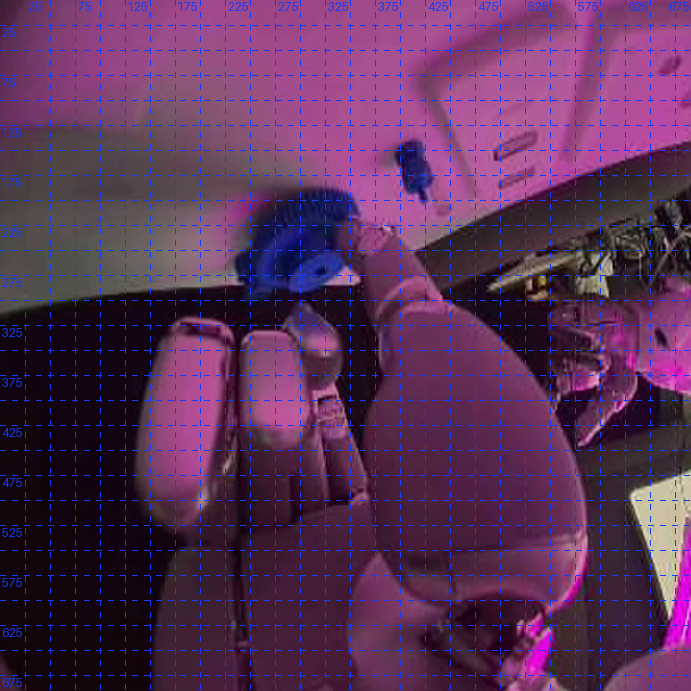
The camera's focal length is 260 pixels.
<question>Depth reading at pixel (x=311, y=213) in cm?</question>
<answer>11.0</answer>
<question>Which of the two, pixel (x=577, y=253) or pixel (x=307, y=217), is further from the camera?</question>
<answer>pixel (x=577, y=253)</answer>
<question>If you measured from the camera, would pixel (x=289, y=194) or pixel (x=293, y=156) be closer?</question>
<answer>pixel (x=293, y=156)</answer>
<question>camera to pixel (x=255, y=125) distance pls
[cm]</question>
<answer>6.7</answer>
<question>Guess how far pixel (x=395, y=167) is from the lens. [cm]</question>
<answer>11.0</answer>
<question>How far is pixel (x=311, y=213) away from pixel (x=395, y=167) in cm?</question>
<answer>4.4</answer>
